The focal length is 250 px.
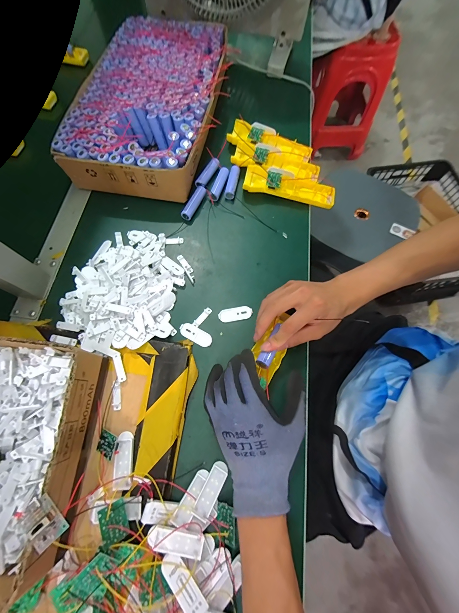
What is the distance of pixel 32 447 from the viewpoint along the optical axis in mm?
271

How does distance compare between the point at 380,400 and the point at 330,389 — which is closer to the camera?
the point at 380,400

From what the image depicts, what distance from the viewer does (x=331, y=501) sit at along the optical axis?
1.366 feet

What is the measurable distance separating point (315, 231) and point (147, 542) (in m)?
0.73

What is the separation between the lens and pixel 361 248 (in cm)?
72.5

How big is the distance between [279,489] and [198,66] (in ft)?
2.27

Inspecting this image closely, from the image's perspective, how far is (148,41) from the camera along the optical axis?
49.9cm

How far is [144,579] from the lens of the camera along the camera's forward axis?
24.2 cm

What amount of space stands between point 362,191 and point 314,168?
0.41m

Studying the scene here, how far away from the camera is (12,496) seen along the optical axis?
25.0 cm

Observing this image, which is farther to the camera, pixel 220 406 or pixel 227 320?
pixel 227 320

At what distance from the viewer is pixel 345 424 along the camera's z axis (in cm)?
42.8

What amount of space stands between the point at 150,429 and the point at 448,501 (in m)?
0.33

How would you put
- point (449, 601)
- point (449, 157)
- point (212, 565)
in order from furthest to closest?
1. point (449, 157)
2. point (212, 565)
3. point (449, 601)

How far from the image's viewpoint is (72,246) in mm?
417

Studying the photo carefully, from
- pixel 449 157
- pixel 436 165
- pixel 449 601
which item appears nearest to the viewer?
pixel 449 601

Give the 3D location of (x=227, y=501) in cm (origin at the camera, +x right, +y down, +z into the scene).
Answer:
(-0.3, 22.2, 28.6)

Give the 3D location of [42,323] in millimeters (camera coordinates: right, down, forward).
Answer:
(-269, 24, 361)

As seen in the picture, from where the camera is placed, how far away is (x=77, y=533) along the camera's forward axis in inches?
10.76

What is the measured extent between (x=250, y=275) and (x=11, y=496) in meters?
0.38

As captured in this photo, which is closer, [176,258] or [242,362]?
[242,362]

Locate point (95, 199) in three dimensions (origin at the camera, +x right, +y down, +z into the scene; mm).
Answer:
(-243, -193, 453)

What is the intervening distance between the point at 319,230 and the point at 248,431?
24.61 inches
